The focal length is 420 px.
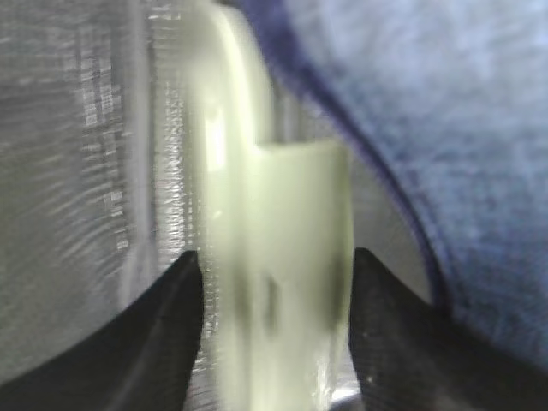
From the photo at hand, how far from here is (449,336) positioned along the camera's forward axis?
0.076m

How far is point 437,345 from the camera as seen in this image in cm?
7.3

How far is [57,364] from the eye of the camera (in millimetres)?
67

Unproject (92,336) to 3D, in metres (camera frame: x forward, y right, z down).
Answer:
(0.077, -0.033, 0.027)

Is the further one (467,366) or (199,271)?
(199,271)

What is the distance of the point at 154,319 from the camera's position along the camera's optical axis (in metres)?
0.082

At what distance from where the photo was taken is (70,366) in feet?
0.219

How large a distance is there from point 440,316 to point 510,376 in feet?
0.071

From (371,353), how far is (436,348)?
0.025 meters

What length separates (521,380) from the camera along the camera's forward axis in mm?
62

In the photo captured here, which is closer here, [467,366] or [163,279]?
[467,366]

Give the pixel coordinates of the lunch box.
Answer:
[282,215]

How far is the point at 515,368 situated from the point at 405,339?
17 millimetres

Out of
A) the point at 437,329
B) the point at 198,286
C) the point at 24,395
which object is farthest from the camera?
the point at 198,286

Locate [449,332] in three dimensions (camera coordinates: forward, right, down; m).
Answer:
(0.078, 0.032, 0.026)

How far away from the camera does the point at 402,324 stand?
8.0cm

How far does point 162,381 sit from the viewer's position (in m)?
0.080
